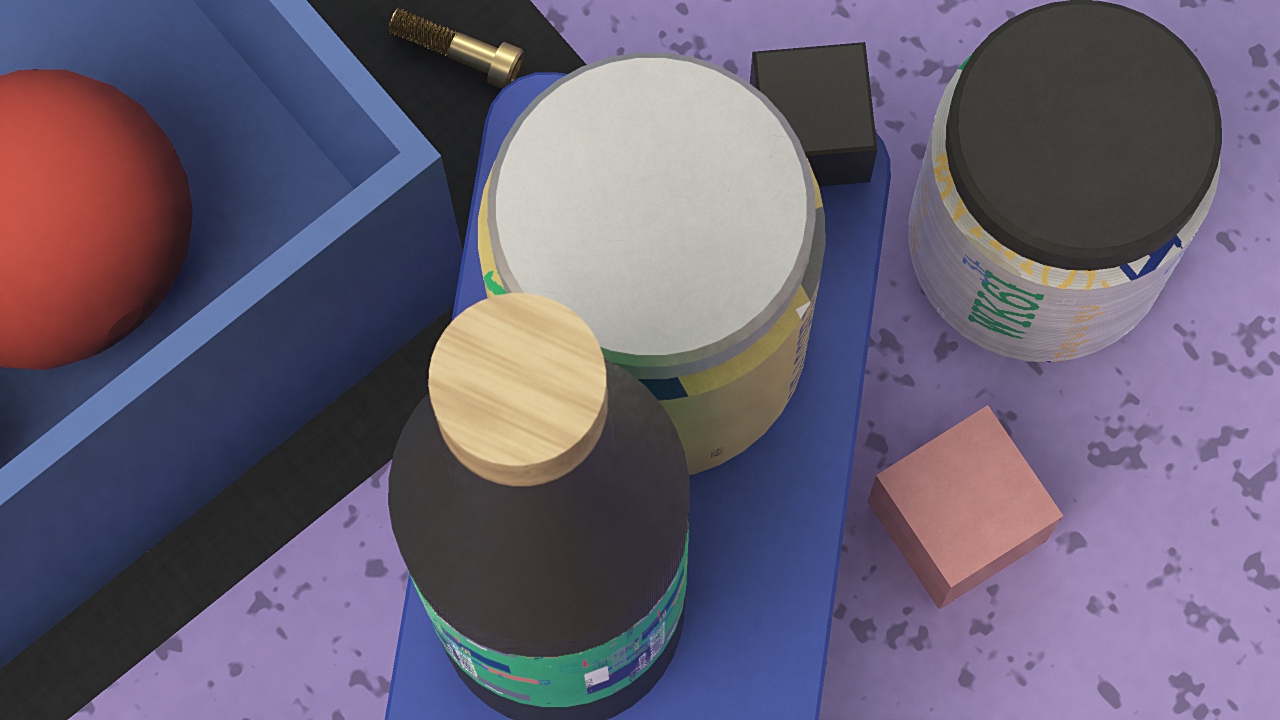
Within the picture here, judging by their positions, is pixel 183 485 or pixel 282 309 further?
pixel 183 485

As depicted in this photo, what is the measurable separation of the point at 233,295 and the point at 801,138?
14.2 centimetres

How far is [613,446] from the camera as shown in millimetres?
556

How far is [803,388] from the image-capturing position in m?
0.749

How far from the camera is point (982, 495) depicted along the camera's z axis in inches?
30.95

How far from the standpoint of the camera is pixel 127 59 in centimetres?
85.1

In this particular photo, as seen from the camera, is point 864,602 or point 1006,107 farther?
point 864,602

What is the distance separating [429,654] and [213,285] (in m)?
0.152

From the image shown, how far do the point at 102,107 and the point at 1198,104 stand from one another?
0.907ft

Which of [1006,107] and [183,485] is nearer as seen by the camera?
[1006,107]

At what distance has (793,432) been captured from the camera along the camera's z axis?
74.6cm

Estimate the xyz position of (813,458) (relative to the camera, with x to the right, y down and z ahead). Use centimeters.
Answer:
(4.3, 2.4, 74.4)

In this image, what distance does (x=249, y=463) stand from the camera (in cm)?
82.0

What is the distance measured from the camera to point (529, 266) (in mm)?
644

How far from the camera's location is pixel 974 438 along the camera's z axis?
790mm

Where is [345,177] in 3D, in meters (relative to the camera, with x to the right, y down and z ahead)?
(-0.081, -0.051, 0.840)

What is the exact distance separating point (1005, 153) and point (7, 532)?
0.257m
